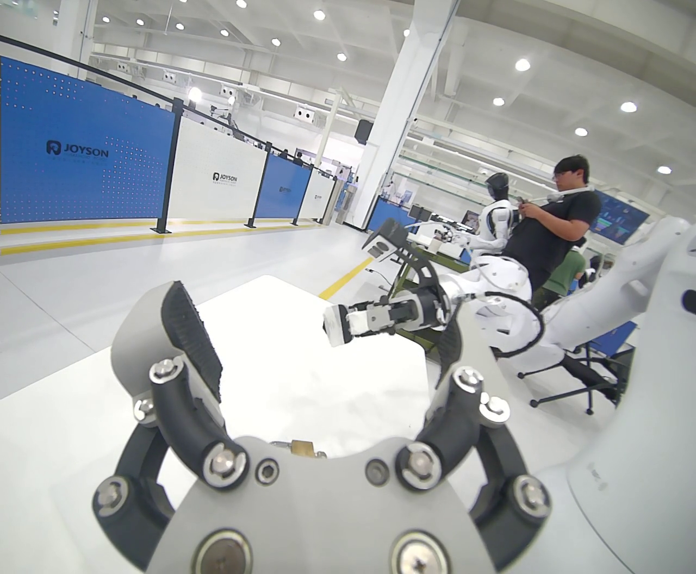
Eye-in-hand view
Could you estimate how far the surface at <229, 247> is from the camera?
That's 2767 millimeters.
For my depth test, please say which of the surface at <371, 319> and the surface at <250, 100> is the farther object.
The surface at <250, 100> is farther.
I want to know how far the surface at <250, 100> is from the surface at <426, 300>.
approx 7148 millimeters
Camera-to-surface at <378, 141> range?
I'd estimate 4631 millimeters.
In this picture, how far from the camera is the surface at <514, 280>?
Estimated at 339 millimeters.
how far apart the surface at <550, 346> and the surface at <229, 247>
Roughly 2770 millimeters.
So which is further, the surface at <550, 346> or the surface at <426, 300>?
The farther one is the surface at <550, 346>.
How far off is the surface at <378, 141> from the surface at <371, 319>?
Somewhere around 5180 millimeters.
